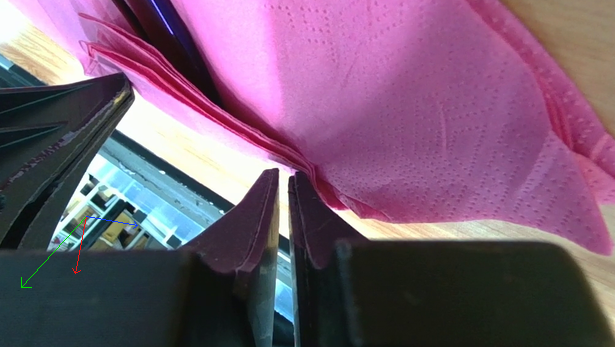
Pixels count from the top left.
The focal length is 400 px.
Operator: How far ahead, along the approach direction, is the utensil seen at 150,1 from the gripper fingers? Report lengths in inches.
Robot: 0.7 inches.
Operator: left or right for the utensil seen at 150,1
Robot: Left.
